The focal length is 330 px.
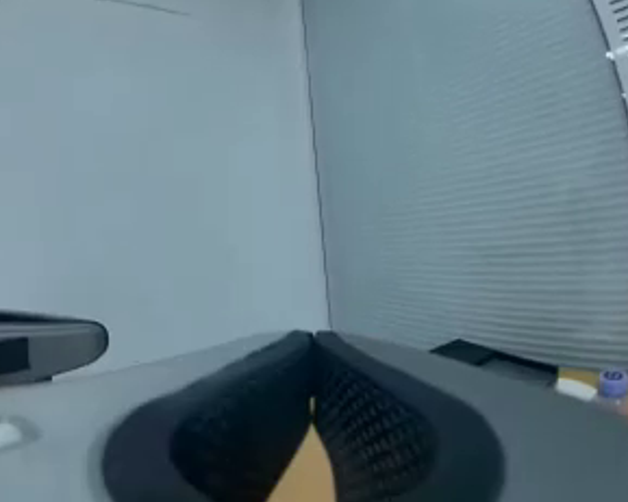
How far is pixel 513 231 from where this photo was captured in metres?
0.748

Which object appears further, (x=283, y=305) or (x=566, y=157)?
(x=283, y=305)

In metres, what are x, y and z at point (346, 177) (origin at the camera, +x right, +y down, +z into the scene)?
(0.125, -0.277, 1.213)

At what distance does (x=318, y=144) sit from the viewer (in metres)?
1.322

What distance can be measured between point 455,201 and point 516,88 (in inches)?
13.56

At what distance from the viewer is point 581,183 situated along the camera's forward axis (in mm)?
598

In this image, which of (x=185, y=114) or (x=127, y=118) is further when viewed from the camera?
(x=185, y=114)

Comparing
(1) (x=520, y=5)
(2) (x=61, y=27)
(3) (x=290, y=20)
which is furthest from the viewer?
(3) (x=290, y=20)

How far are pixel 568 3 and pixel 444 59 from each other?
1.221ft

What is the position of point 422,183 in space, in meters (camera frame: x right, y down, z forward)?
(0.330, -0.195, 0.945)

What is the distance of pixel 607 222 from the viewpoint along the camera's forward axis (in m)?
0.568

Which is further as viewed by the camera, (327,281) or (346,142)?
(327,281)

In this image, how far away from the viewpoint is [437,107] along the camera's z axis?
850mm

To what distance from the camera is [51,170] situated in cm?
97.5

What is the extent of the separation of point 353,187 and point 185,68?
2.992 ft

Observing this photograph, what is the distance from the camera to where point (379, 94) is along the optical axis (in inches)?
39.97

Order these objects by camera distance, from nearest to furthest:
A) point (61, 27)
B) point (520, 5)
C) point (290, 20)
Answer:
1. point (520, 5)
2. point (61, 27)
3. point (290, 20)

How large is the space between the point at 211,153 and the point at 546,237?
4.042 feet

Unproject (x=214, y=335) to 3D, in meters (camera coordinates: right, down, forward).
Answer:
(-0.398, 0.350, 1.318)

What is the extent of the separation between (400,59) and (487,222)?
1.925 feet

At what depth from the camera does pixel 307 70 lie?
1306 mm

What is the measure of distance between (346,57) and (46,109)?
118.7 cm

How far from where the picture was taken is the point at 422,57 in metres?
0.852
